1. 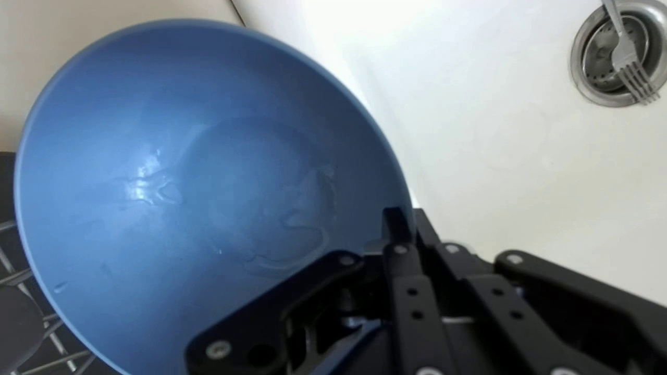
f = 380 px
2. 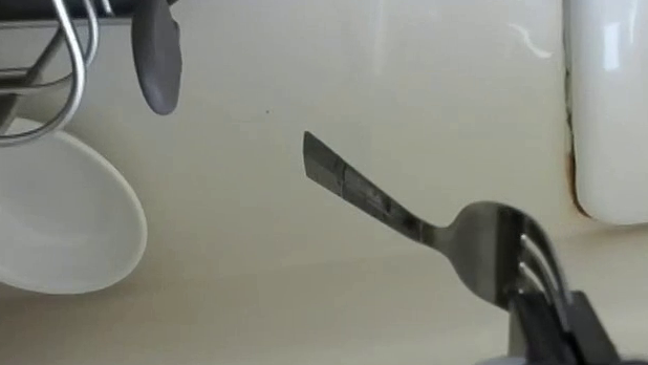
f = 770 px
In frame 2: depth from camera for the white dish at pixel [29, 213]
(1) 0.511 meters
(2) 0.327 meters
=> 1
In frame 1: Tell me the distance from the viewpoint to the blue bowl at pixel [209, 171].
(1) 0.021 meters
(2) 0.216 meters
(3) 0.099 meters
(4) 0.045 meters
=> 2
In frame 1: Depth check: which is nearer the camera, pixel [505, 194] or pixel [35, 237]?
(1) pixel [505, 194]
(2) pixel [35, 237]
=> 2
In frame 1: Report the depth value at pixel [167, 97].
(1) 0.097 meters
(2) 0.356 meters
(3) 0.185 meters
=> 3
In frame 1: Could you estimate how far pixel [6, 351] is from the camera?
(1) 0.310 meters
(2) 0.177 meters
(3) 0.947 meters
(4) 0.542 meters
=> 2
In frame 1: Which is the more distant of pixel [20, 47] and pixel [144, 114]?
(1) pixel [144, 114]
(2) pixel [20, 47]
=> 2
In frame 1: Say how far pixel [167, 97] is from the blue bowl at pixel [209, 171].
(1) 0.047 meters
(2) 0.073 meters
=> 1
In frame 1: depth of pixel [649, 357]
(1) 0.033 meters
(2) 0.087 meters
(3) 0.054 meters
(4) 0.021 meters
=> 2
